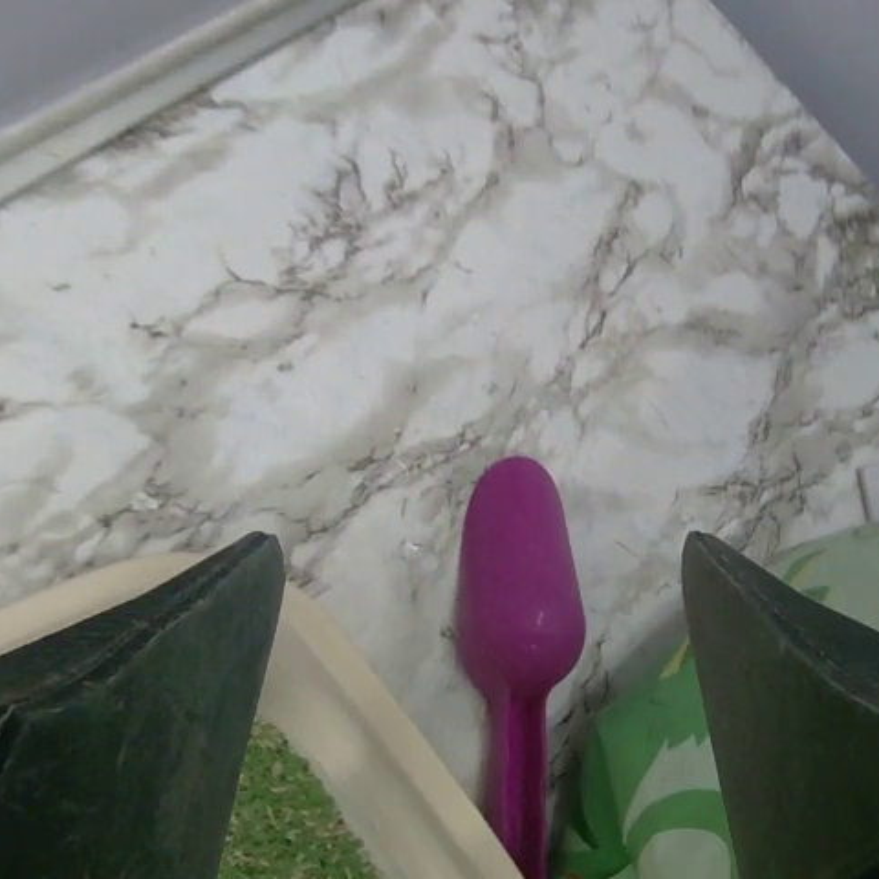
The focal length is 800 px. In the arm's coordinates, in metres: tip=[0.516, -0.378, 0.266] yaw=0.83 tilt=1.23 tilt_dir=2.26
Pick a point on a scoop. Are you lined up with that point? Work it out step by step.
Scoop: pixel (519, 594)
Spot straight below the gripper: (345, 633)
Offset right in the image ≈ 0.085 m
Offset up in the image ≈ 0.025 m
Image right, in the arm's axes = (cos(yaw), sin(yaw)) = (cos(0.83), sin(0.83)) = (0.675, 0.738)
Image up, in the arm's axes = (-sin(yaw), cos(yaw)) = (-0.738, 0.675)
Move = offset right * image right + offset up * image up = 0.085 * (0.675, 0.738) + 0.025 * (-0.738, 0.675) = (0.039, 0.080) m
New position = tip + move = (0.516, -0.378) + (0.039, 0.080) = (0.555, -0.298) m
Length of the move = sqrt(0.039^2 + 0.080^2) = 0.089 m
Lined up (within 0.02 m)? 0.089 >= 0.02, so no
